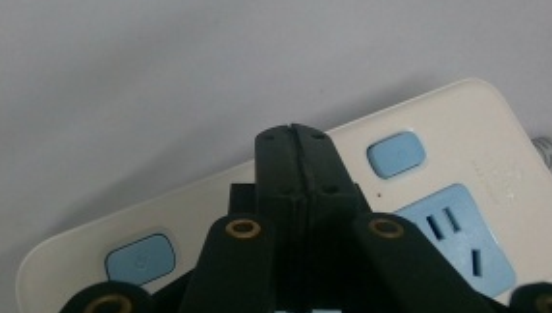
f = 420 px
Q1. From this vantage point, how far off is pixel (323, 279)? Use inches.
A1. 3.2

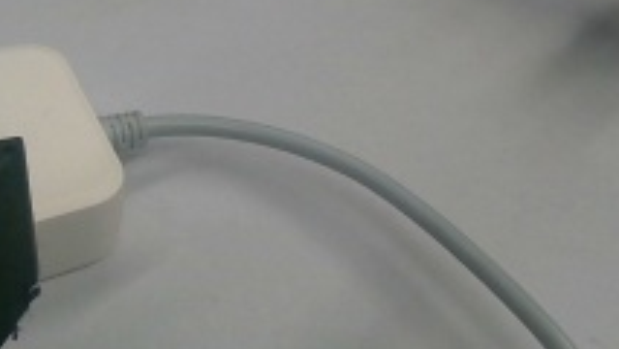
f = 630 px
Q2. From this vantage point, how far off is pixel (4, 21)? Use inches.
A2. 9.7

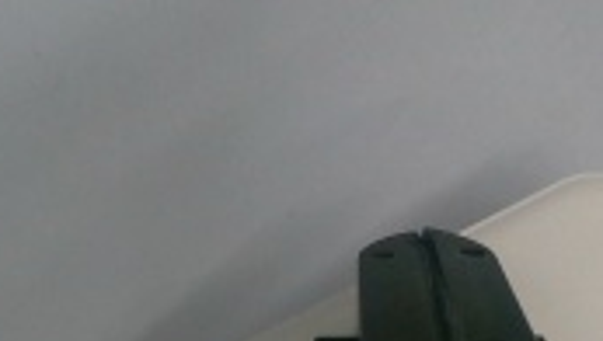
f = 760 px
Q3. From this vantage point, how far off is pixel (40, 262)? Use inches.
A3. 5.7

